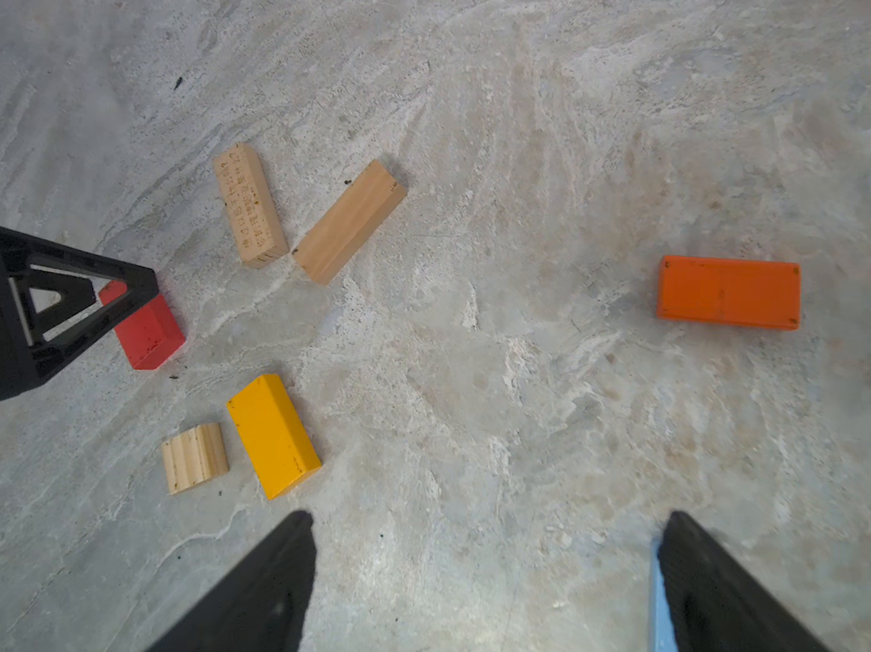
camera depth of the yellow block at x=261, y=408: 0.247 m
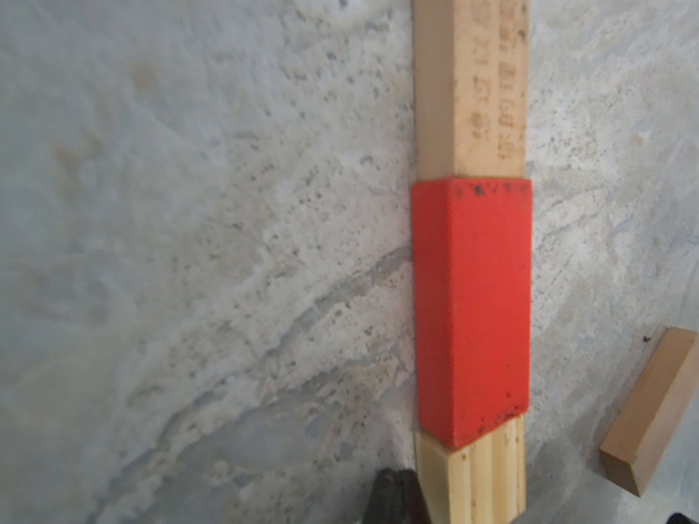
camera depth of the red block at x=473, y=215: 0.082 m
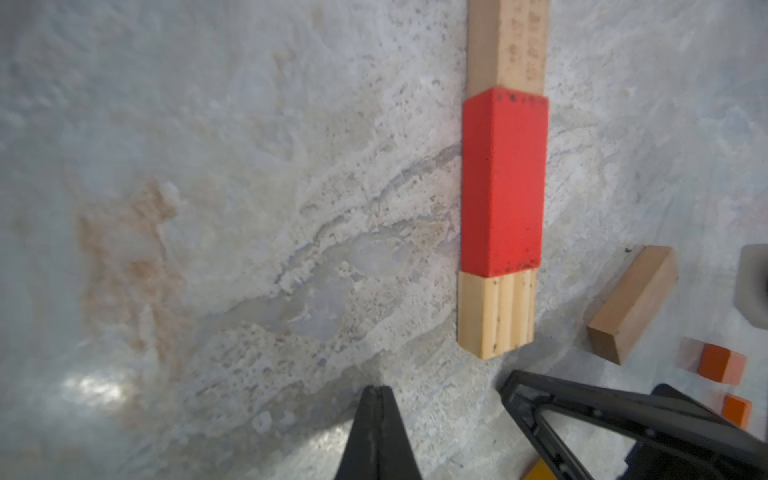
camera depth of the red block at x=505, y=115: 0.088 m
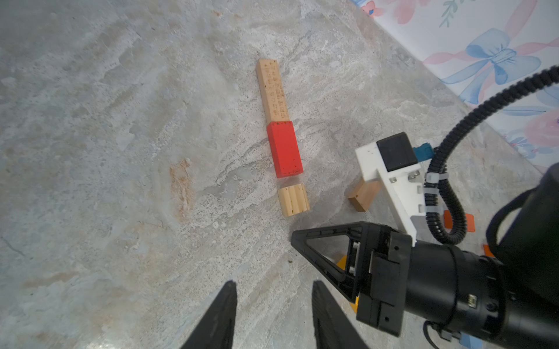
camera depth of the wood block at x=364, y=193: 0.257 m
